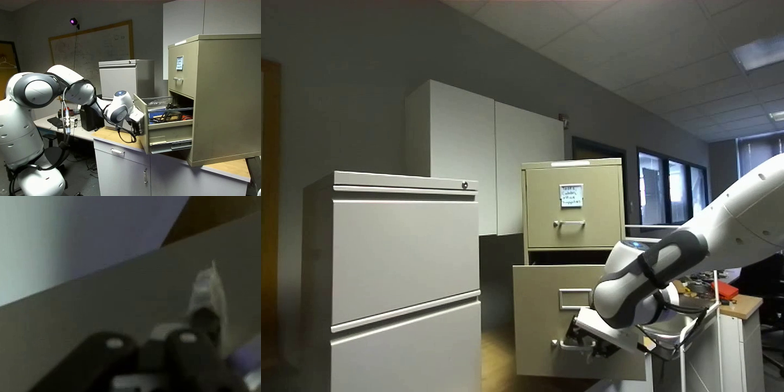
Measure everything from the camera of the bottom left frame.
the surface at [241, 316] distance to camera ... 176 mm
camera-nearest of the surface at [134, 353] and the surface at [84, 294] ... The surface at [134, 353]
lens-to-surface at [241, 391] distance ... 97 mm
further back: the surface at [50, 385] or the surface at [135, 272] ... The surface at [135, 272]
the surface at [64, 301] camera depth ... 195 mm
